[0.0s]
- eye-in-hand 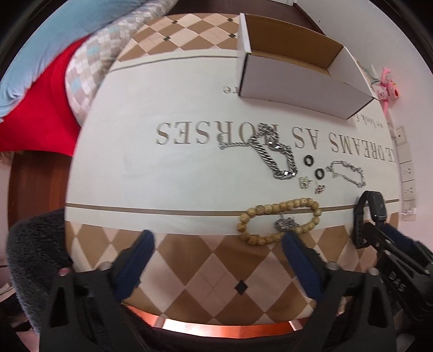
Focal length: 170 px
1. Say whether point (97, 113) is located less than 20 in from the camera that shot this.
yes
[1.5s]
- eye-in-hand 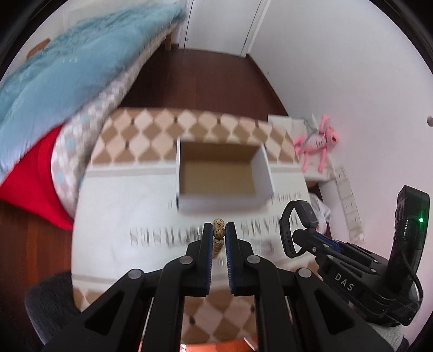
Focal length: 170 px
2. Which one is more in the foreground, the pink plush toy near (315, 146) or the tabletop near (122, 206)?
tabletop
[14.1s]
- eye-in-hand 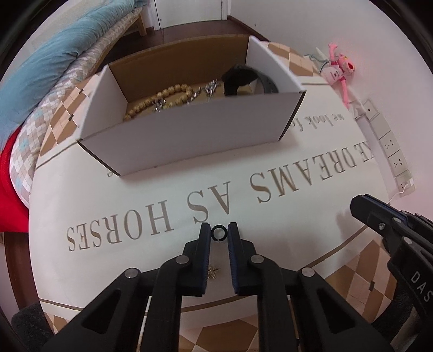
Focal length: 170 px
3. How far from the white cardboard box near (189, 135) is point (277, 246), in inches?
4.7
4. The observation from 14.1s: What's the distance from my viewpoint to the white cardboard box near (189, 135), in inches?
5.0
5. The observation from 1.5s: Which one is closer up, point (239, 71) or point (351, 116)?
point (351, 116)
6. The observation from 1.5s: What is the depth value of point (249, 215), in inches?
13.7
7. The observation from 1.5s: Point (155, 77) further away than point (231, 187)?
yes
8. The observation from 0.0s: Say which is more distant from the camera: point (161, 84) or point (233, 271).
point (161, 84)
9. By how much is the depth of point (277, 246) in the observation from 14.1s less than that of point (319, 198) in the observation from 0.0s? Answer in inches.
1.5
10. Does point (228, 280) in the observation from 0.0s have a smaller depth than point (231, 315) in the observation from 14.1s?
no
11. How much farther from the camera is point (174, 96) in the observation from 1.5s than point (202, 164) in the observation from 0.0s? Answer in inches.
37.7
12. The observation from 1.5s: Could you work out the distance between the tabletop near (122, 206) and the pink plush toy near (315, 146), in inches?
37.3
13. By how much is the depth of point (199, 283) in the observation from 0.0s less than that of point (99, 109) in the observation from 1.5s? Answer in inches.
8.9
